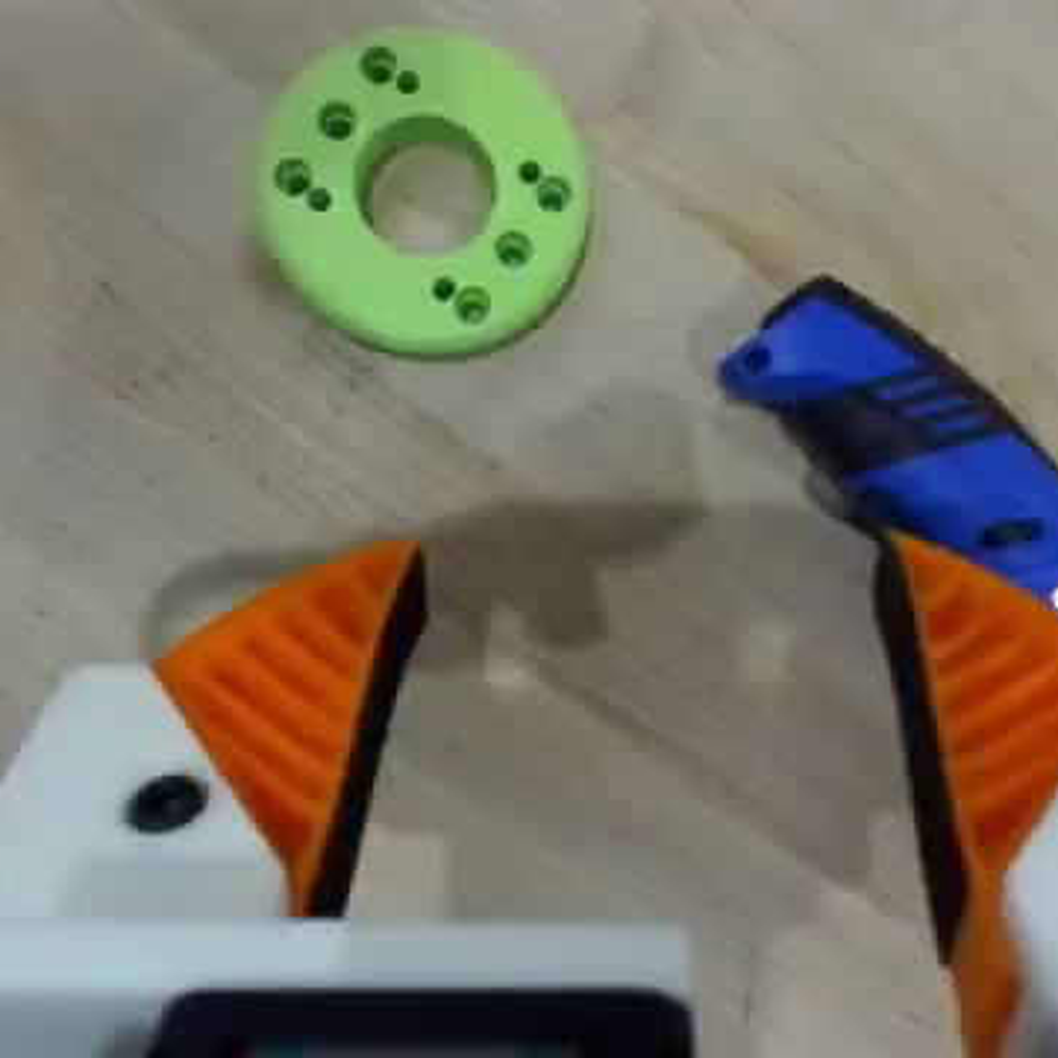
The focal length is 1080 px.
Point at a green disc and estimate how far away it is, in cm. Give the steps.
Location: (415, 86)
Opposite edges: (263, 139), (583, 246)
Span in pixels = √((583 − 263)² + (246 − 139)²) = 337 px
Actual span ≈ 8.9 cm
Depth = focal length × actual span ÷ span in pixels = 1080 × 8.9 ÷ 337 = 28.5 cm
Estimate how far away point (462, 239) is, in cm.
30.9
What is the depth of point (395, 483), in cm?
30.6
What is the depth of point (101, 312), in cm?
29.6
